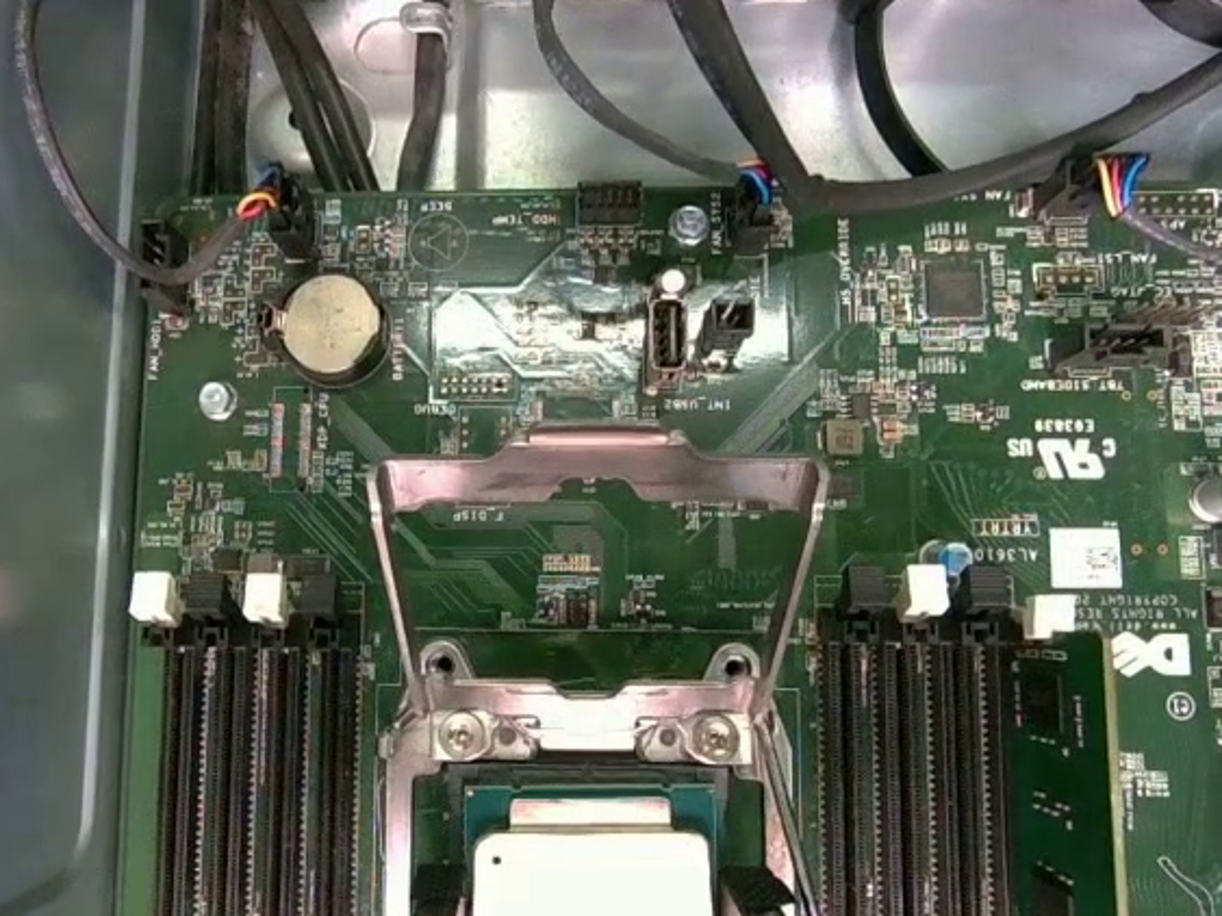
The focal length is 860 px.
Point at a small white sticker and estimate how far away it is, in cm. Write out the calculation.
Position in the image: (1086, 554)
Edges: (1051, 558), (1121, 558)
Size in the image = 1121 - 1051 = 70 px
Physical size ≈ 1.3 cm
Distance = focal length · physical size / size in the image = 860 · 1.3 / 70 = 16.0 cm
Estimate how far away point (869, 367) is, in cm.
16.7
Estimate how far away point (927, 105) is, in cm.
18.6
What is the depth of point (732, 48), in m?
0.126
